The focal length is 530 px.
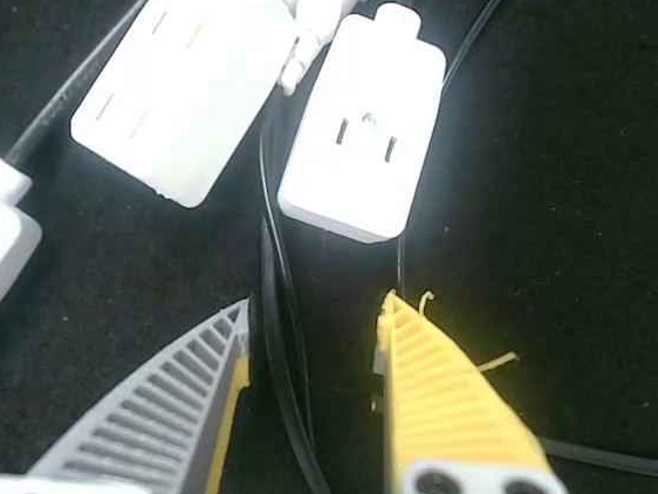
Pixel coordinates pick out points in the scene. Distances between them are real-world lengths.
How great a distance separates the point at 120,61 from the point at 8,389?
83 millimetres

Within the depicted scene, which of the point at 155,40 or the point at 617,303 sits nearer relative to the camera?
the point at 155,40

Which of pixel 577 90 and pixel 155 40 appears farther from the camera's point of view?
pixel 577 90

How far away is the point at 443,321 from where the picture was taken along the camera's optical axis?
0.150 meters

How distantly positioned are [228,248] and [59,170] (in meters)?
0.047

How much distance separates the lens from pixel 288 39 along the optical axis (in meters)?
0.124

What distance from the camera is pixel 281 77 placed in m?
0.127

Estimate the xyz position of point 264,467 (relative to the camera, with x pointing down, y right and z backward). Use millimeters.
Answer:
(57, -17, -139)

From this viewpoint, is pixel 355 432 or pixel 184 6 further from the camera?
pixel 355 432

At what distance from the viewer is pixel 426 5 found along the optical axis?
15.1 centimetres

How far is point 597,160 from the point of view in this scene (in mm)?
161

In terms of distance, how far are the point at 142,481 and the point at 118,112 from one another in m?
0.076

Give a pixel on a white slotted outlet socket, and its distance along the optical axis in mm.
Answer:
[362,131], 126 mm

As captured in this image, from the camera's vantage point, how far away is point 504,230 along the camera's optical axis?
0.506 ft

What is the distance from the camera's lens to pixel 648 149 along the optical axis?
0.164 meters

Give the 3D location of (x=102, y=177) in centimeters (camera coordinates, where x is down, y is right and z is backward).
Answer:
(-1.8, -5.8, -13.4)

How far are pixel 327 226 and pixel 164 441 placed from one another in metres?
0.062

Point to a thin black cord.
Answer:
(287,377)

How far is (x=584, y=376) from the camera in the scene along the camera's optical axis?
15.7cm
